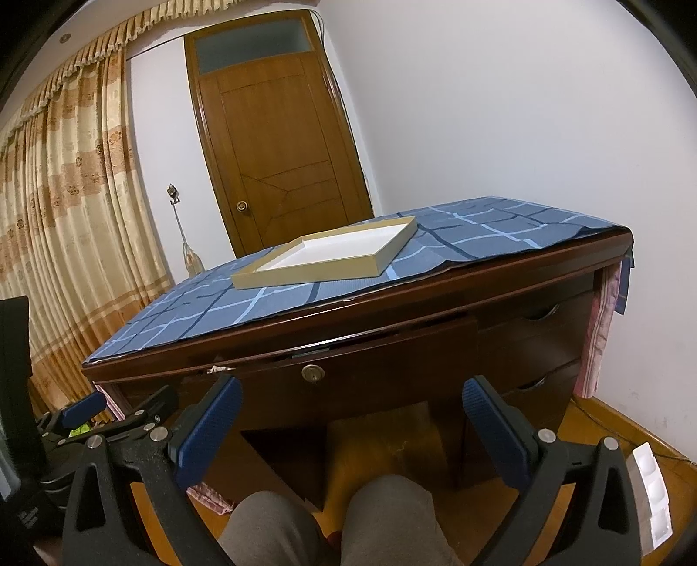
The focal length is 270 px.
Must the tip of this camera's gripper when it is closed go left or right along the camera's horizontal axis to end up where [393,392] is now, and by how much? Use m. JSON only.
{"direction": "right", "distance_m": 0.053}

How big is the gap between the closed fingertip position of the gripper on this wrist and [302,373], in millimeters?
203

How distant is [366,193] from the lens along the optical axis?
69.71 inches

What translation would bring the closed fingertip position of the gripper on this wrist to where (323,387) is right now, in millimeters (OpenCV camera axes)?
(-37, 74, 196)

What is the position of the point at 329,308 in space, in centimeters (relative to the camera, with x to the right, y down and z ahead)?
(-2.6, 0.9, 31.5)

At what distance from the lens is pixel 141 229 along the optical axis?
114.7cm

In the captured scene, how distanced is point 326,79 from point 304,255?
5.313ft

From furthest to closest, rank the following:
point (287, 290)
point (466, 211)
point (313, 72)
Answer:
point (313, 72), point (466, 211), point (287, 290)

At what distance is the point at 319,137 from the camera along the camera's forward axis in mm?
1522

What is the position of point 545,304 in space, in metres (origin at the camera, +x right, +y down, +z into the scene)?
(0.287, 0.006, 0.323)

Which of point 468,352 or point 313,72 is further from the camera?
point 313,72

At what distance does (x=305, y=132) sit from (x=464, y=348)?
1694mm

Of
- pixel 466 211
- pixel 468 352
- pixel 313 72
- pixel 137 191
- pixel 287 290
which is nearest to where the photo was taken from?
pixel 468 352

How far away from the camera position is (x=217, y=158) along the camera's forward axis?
131.7cm

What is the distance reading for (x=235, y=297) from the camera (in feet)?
1.482

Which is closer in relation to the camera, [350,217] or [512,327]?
[512,327]

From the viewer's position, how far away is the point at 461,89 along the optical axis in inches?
26.81

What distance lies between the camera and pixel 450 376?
328mm

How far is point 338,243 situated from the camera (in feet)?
2.074

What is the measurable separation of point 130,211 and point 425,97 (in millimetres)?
1606

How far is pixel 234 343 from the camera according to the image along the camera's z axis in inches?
12.67

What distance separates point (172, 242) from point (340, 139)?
50.07 inches

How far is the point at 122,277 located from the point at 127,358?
1.325 metres

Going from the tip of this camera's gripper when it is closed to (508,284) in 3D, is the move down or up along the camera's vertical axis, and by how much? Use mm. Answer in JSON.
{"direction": "up", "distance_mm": 57}

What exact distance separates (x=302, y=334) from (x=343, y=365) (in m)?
0.062

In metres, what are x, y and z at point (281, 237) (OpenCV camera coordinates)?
(-0.447, -0.400, 1.633)

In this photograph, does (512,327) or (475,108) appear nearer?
(512,327)
